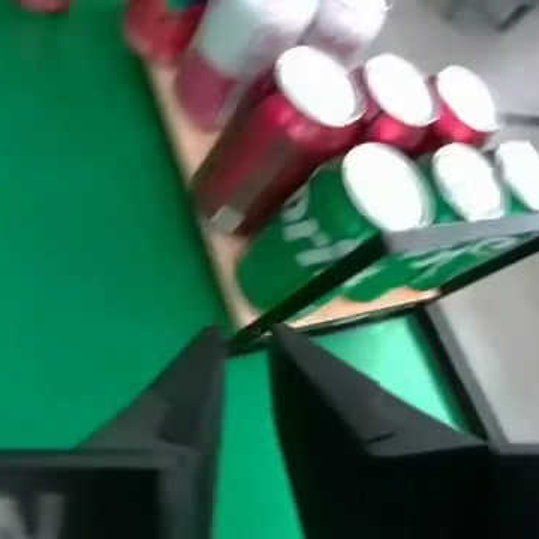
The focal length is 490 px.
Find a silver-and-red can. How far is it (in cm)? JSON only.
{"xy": [291, 129], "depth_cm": 26.1}
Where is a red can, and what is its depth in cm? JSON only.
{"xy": [400, 111], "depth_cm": 29.0}
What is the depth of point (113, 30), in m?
0.461
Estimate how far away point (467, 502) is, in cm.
4.4
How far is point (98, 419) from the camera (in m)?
0.305
